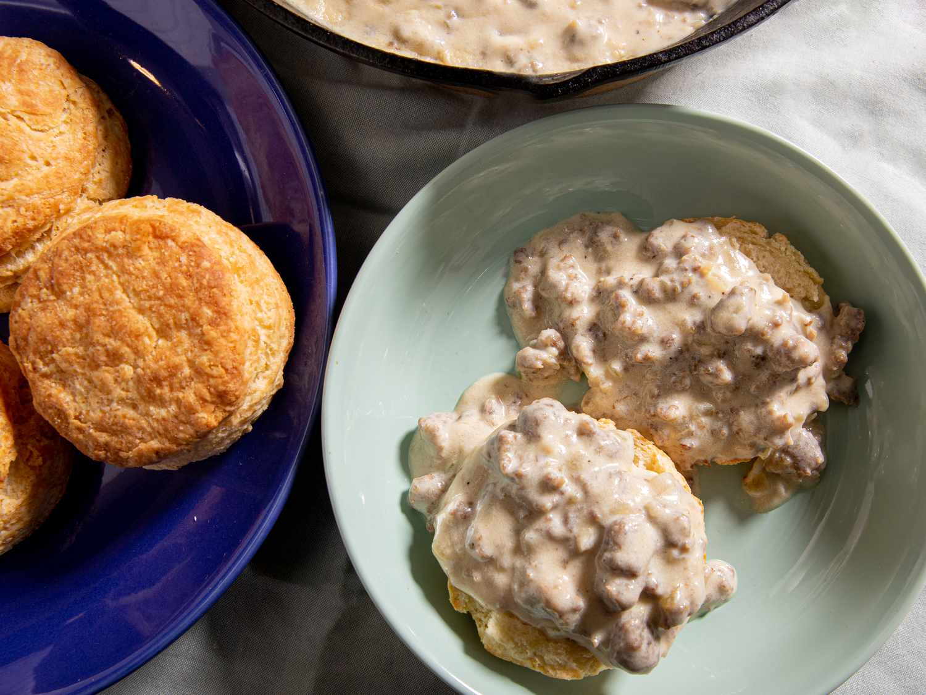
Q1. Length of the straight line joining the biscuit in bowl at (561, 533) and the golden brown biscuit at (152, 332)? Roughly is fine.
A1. Straight line: 12 cm.

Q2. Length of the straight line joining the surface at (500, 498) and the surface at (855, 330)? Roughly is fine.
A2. Straight line: 11 cm.

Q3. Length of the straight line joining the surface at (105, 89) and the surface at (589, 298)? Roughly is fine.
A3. Straight line: 16 cm.

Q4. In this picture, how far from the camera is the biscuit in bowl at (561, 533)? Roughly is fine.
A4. Looks like 31 cm.

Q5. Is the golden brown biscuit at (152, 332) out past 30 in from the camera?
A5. No.

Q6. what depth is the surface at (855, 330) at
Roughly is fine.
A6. Depth: 34 cm.

